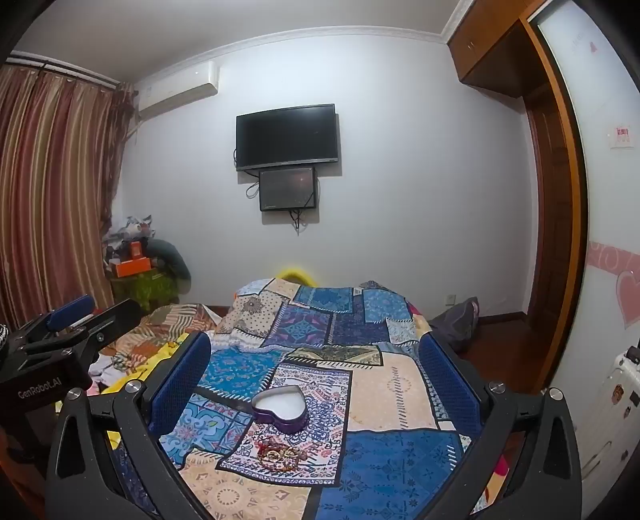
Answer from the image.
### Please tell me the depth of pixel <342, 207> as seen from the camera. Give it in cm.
~168.6 cm.

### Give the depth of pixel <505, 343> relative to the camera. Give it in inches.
~55.2 in.

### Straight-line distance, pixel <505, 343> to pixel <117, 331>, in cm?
~214.8 cm.

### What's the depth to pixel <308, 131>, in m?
~1.533 m.

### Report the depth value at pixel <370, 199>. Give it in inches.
~65.0 in.

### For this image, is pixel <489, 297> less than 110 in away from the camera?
Yes.

